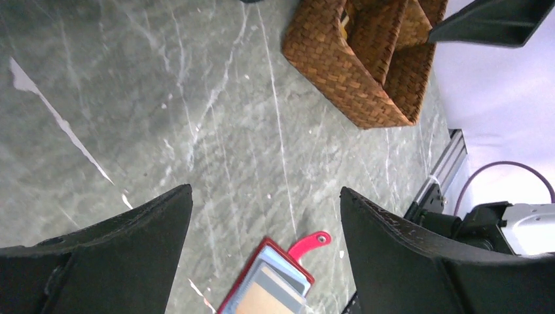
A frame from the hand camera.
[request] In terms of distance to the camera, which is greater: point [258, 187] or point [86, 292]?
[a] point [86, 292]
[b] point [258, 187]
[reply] [b] point [258, 187]
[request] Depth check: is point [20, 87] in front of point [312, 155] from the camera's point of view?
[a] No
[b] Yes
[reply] [b] Yes
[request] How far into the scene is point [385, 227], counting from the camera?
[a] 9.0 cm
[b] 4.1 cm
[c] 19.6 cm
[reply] [a] 9.0 cm
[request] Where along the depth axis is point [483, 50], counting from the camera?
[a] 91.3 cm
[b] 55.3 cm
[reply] [b] 55.3 cm
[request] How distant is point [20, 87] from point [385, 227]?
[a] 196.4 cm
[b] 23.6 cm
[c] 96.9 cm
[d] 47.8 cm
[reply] [b] 23.6 cm
